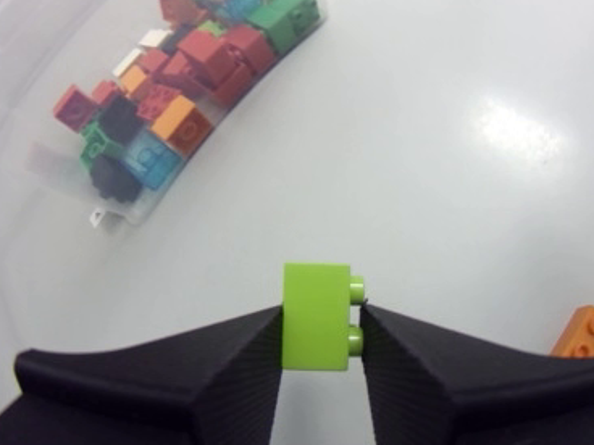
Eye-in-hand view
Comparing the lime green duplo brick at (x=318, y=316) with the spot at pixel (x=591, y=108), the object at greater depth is the spot at pixel (x=591, y=108).
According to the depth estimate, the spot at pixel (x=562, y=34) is 0.196 m from the camera.
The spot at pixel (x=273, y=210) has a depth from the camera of 0.223 m.
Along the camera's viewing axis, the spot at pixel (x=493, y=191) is 0.184 m out.
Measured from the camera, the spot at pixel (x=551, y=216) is 0.167 m away.
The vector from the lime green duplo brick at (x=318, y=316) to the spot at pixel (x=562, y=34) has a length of 0.274 m.
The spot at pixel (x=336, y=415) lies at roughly 0.174 m from the camera.
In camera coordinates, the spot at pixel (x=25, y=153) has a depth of 0.151 m.
